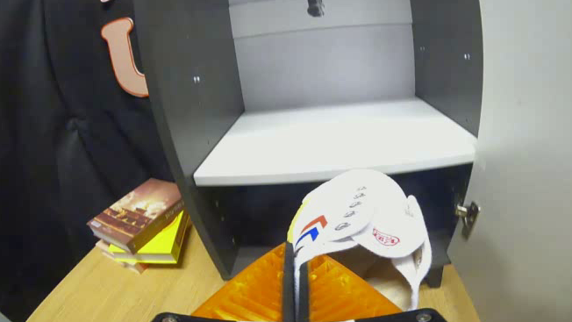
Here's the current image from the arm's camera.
Query: Point (x=468, y=67) is how far from point (x=418, y=159) (millimeters)? Number only.
Result: 155
Query: Point (x=309, y=105) is how far from point (x=414, y=27) (millimeters)? Number only.
Result: 263
Query: Point (x=324, y=252) is how far from point (x=189, y=32) (millimeters)? Number only.
Result: 319
Query: Let me know the depth of point (x=139, y=314). Report lengths in millimeters. Number only.
Result: 420
Query: depth of point (x=418, y=159)
Report lengths in millimeters. Number only.
Result: 283
Query: Need the farther of point (x=324, y=252) and point (x=309, y=105) from the camera.
Result: point (x=309, y=105)
